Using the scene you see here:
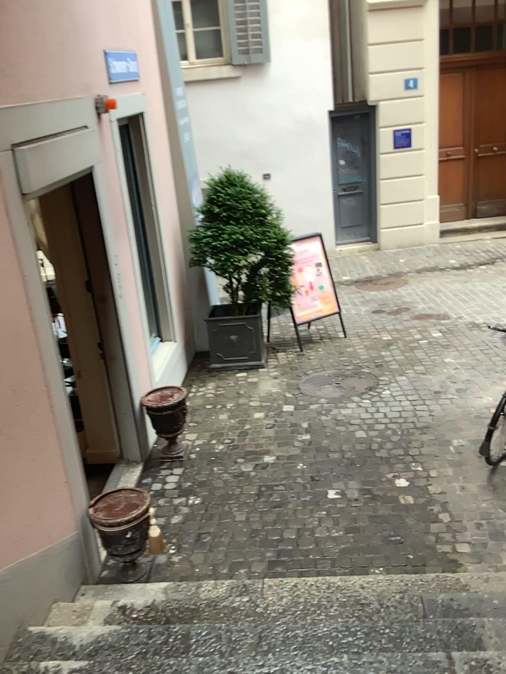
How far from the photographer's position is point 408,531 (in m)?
4.14

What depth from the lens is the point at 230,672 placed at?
8.08ft

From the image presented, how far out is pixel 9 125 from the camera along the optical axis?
3247mm

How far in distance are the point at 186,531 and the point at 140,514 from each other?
0.44m

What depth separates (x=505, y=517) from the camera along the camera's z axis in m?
4.18

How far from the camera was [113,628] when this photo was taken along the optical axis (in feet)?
9.83

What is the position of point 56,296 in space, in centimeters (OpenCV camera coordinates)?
(-134, -27, 486)

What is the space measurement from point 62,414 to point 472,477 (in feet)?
8.92

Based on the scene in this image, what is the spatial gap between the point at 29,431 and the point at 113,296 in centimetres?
172

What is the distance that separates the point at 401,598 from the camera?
3251 millimetres

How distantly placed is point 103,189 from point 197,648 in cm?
305

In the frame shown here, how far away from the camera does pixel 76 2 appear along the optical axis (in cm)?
440

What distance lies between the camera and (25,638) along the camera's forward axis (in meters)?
2.98

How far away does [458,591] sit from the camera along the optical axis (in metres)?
3.32

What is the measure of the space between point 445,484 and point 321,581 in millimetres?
1488

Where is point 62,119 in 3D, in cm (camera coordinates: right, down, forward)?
(-103, -118, 387)

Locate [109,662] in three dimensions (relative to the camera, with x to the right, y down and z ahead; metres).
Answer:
(-0.53, 1.21, 2.62)
